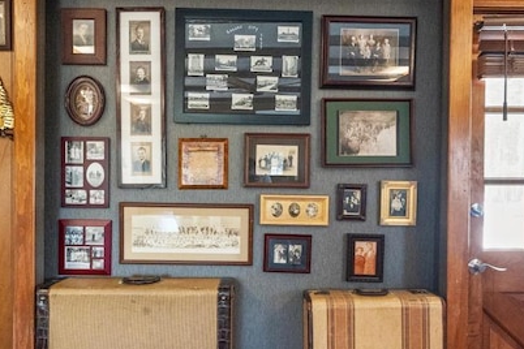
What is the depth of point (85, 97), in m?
1.974
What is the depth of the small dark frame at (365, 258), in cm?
198.8
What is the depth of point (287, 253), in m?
1.988
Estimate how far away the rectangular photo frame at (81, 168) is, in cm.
198.6
